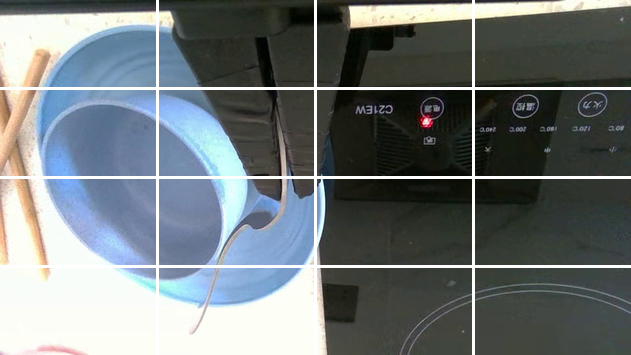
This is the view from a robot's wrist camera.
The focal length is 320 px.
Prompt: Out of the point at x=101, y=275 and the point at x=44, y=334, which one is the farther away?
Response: The point at x=44, y=334.

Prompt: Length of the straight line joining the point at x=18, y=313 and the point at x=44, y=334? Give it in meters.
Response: ~0.033 meters.

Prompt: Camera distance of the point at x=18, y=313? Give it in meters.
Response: ~0.317 meters.

